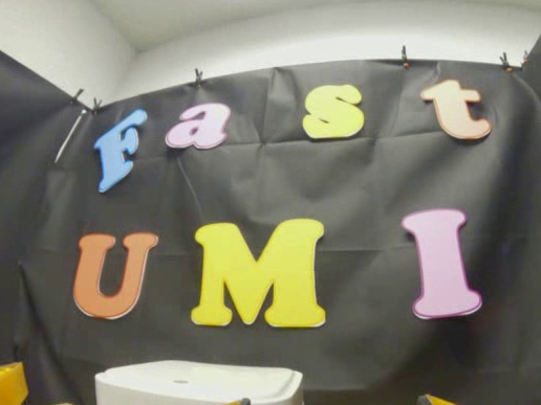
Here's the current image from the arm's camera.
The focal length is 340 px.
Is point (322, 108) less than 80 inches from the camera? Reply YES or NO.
YES
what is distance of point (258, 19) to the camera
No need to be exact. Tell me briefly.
Depth: 91 inches.
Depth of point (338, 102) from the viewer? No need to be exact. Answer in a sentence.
It's 42 inches away.
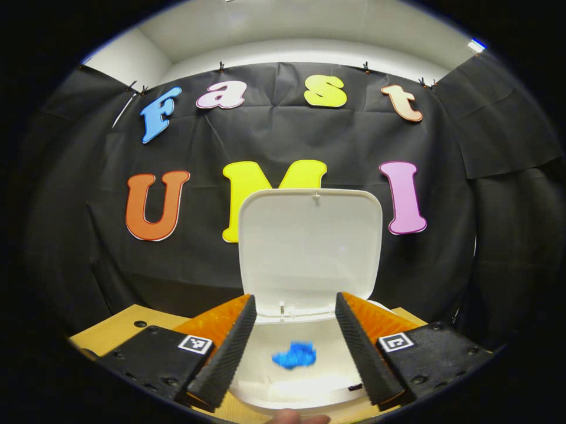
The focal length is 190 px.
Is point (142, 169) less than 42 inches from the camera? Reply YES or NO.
YES
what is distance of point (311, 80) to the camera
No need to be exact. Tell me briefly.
Depth: 24 inches.
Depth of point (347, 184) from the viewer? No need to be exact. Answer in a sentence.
It's 23 inches away.
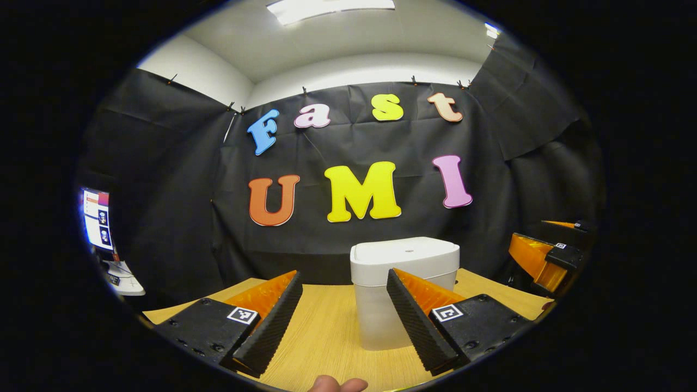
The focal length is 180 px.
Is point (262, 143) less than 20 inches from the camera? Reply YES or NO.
NO
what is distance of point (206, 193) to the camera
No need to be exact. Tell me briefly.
Depth: 29 inches.
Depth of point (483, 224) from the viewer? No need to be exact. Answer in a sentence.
It's 25 inches away.
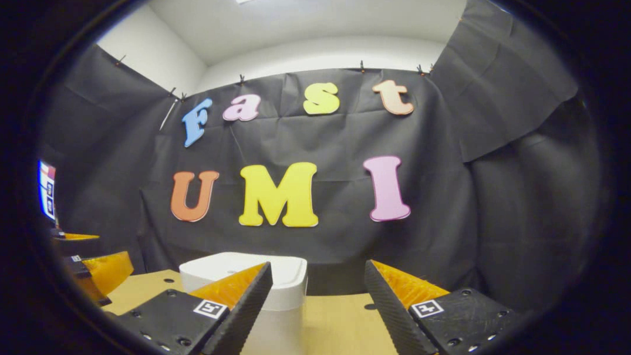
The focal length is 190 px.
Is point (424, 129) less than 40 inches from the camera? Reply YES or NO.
YES
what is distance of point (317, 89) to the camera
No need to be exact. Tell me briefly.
Depth: 38 inches.
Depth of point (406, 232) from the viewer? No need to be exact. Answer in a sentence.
It's 26 inches away.
